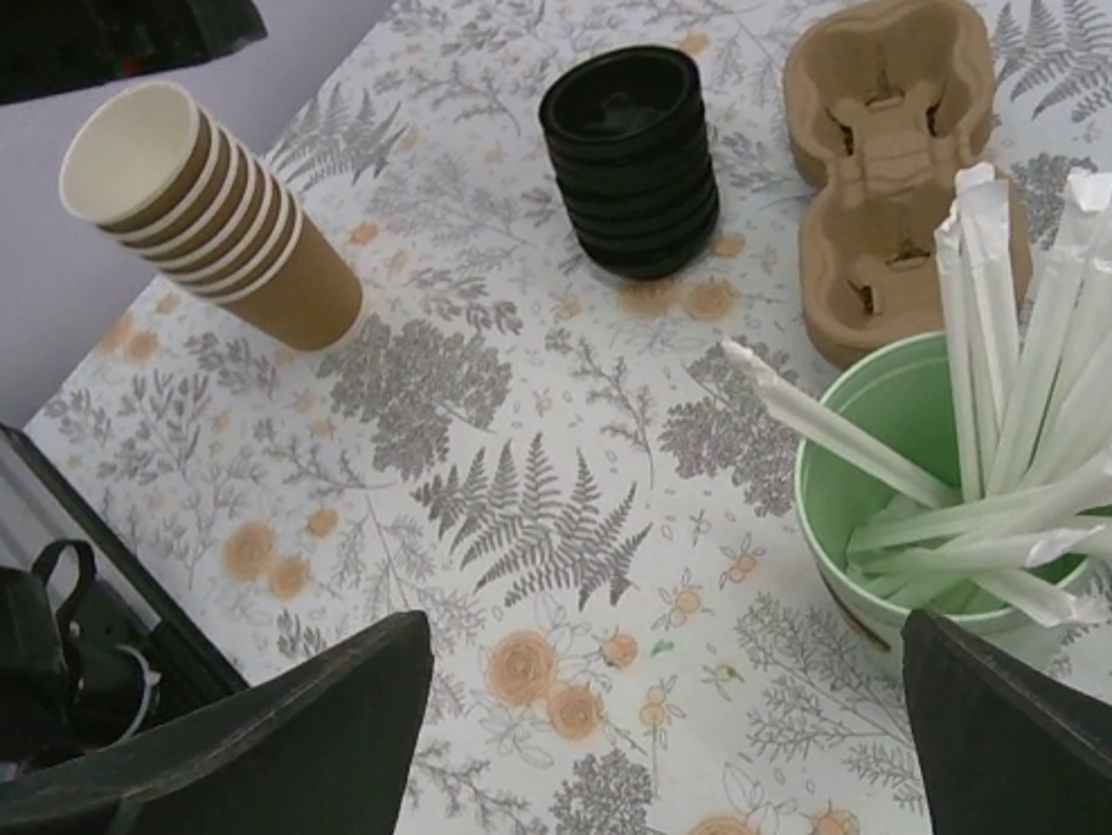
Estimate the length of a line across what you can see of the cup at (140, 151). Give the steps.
True size ≈ 8.7 cm
Edge pixels: (86, 220), (187, 93)
Apparent size = √((187 − 86)² + (220 − 93)²) = 162 px
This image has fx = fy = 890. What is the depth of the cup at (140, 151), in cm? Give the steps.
Distance from the camera = focal length × true size ÷ apparent size = 890 × 8.7 ÷ 162 = 47.8 cm
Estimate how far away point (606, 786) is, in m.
0.445
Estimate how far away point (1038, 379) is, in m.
0.294
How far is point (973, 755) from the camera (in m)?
0.114
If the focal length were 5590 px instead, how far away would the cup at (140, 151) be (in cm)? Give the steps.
Distance from the camera = focal length × true size ÷ apparent size = 5590 × 8.7 ÷ 162 = 300.2 cm
